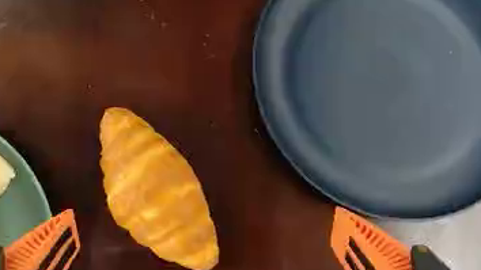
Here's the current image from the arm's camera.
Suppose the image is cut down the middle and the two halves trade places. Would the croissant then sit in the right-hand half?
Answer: yes
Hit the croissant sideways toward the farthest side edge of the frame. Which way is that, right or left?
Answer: right
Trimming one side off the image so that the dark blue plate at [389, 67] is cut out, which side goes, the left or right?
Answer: right
